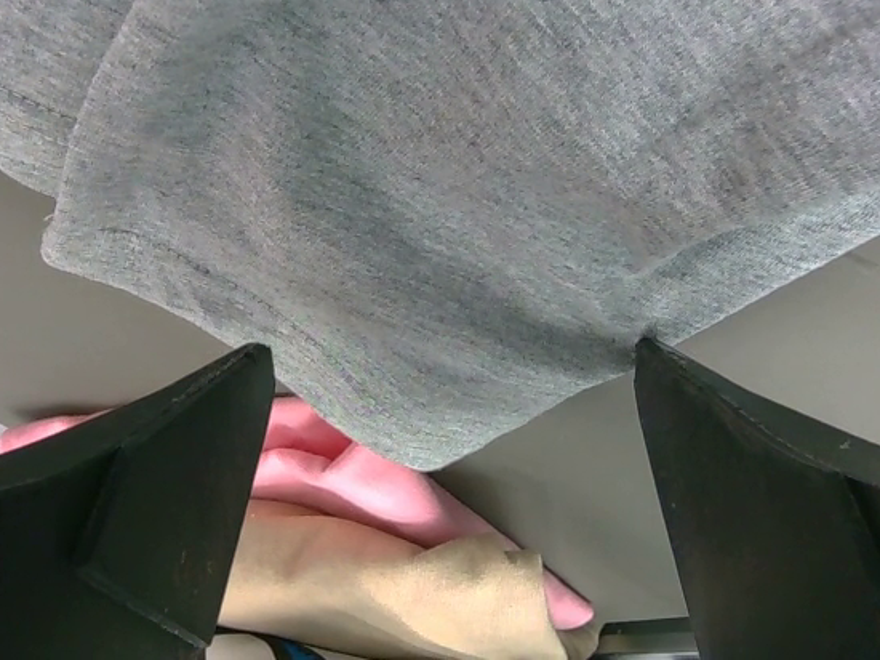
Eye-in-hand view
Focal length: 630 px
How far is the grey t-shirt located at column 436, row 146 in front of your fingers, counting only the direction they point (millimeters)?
9 mm
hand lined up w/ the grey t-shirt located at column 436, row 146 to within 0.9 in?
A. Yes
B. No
B
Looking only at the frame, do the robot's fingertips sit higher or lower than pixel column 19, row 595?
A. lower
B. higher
B
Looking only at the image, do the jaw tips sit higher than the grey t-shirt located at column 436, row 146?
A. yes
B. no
B
